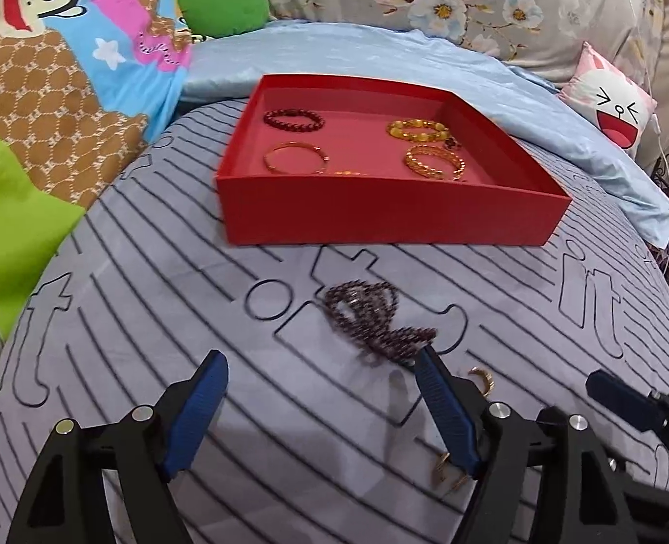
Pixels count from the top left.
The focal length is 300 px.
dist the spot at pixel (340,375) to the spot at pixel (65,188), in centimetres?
30

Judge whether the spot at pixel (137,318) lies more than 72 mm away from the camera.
yes

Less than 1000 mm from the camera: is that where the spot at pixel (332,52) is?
yes

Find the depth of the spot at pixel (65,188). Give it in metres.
0.20

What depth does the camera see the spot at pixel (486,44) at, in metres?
0.80

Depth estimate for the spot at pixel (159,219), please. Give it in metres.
0.19

